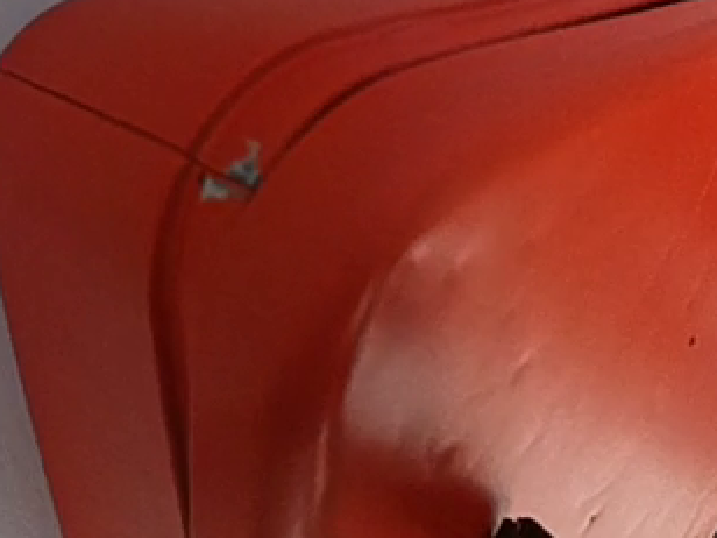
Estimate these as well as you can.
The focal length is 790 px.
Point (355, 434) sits 2.8 in from the camera.
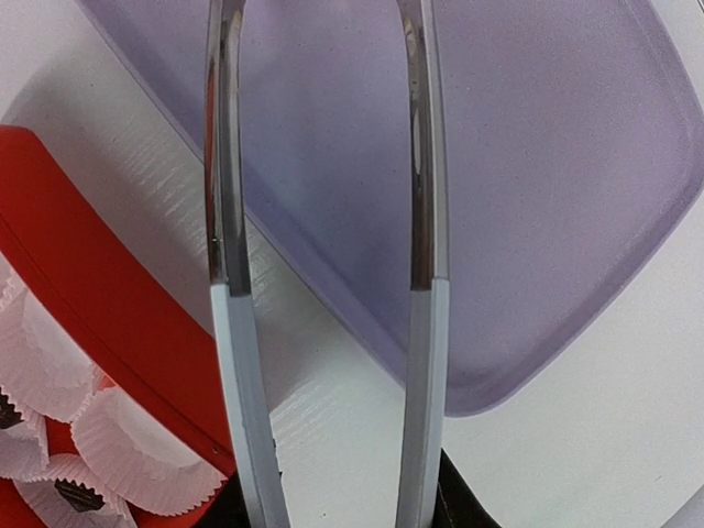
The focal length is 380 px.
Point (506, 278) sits 6.0 in from the camera.
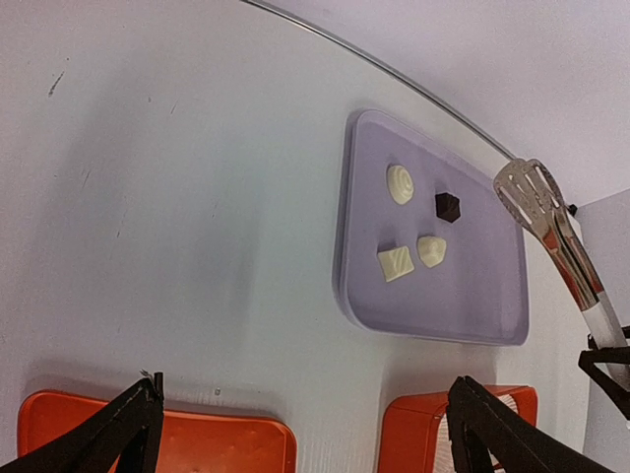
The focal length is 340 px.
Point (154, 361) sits 7.3 in from the camera.
